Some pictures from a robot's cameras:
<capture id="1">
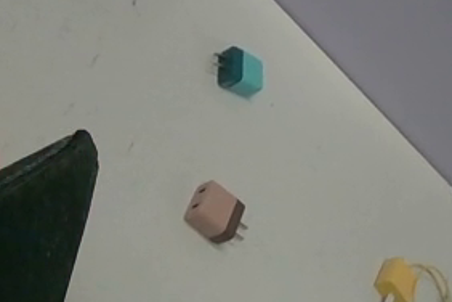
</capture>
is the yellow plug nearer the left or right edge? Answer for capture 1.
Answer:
right
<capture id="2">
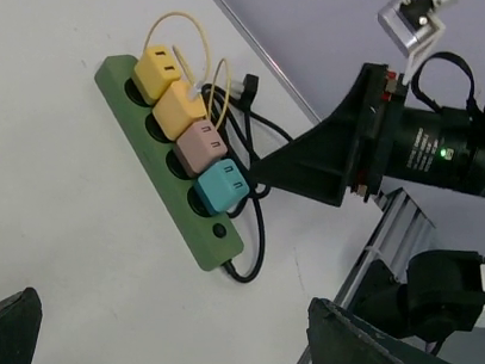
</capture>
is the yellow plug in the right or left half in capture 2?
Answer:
left
